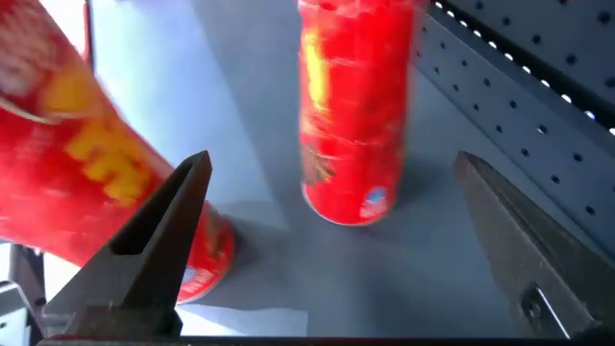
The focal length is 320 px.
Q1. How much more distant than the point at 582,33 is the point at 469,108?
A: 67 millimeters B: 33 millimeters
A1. A

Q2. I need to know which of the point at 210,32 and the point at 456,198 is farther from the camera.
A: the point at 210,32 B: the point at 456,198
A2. A

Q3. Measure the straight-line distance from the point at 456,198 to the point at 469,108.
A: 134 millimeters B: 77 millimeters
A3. B

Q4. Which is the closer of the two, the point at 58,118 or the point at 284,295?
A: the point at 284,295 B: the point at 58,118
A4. B

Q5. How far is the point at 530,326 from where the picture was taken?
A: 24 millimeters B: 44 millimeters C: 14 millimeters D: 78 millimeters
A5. D

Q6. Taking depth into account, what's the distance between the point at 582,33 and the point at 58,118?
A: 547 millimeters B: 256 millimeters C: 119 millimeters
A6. B

